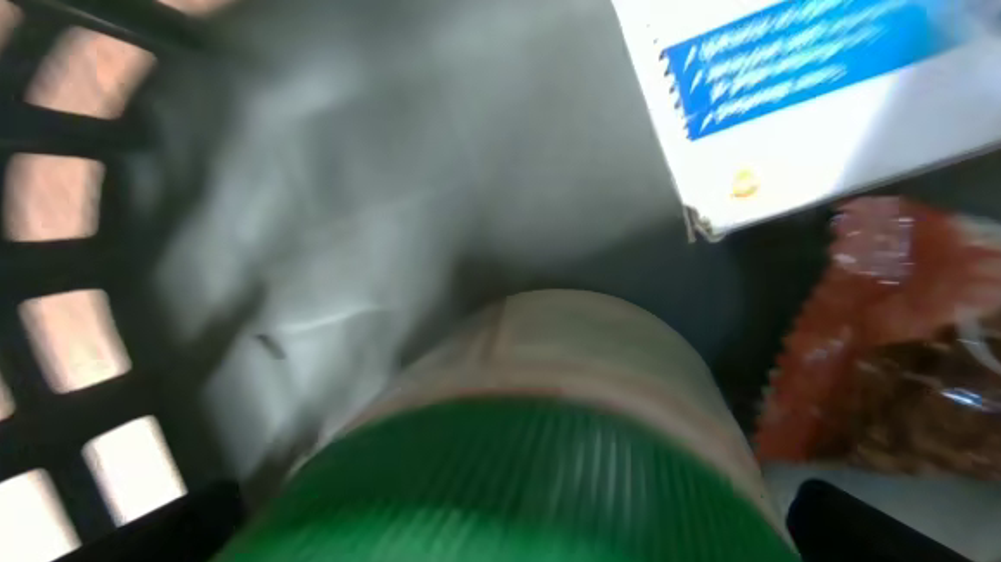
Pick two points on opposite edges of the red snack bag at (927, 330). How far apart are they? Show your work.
Actual span ~ 4.6 cm
Endpoints: (909, 472), (942, 213)
Span in the image = sqrt((942 - 909)**2 + (472 - 213)**2) = 261 px
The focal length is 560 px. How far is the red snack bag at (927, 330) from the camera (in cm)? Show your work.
Distance = focal length * actual span / span in the image = 560 * 4.6 / 261 = 9.9 cm
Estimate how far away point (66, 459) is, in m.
0.11
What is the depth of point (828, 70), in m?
0.08
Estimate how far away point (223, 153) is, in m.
0.12
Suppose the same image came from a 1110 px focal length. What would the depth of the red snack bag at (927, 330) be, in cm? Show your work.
Distance = focal length * actual span / span in the image = 1110 * 4.6 / 261 = 19.6 cm
